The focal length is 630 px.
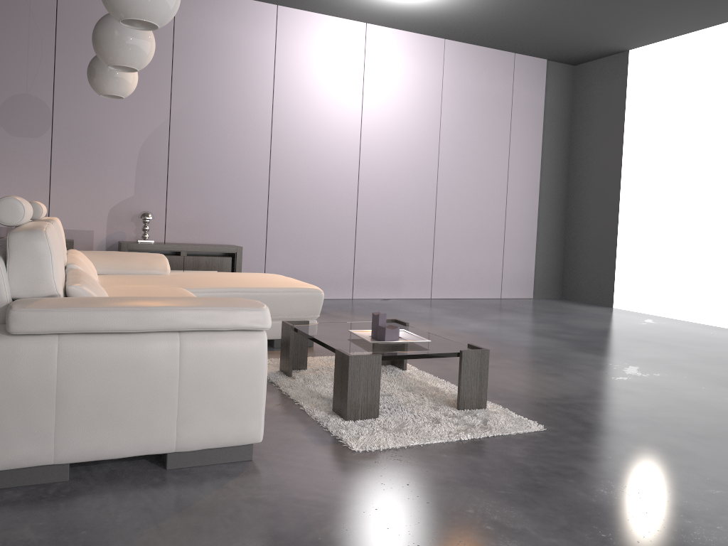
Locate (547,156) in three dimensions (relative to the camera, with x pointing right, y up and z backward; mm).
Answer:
(2327, 1078, -7973)

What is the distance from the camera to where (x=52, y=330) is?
184 cm

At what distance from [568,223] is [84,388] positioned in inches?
282

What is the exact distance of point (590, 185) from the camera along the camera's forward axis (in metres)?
7.78

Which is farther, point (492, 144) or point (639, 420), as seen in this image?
point (492, 144)

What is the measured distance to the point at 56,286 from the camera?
208 centimetres

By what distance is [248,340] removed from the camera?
2.09 meters

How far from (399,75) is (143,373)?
5.65m

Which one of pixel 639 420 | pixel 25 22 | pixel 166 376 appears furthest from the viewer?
pixel 25 22

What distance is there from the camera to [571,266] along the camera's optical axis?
8.01 meters

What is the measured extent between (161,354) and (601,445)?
171 centimetres

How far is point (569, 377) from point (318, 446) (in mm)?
1890

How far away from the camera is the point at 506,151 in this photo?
7.67 m

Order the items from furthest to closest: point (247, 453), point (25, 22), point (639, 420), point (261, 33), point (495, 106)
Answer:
point (495, 106) → point (261, 33) → point (25, 22) → point (639, 420) → point (247, 453)

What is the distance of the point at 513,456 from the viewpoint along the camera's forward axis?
2.31 m

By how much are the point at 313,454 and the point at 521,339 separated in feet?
9.78

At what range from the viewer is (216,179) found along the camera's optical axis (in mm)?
6208

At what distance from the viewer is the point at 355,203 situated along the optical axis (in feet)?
22.5

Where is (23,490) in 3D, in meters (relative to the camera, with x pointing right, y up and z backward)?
(-0.99, -0.72, -1.83)

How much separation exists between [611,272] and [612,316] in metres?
0.96

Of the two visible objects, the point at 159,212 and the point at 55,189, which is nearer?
the point at 55,189

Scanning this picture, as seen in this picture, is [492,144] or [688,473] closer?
[688,473]

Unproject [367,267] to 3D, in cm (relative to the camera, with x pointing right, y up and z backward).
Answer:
(4, -28, -695)
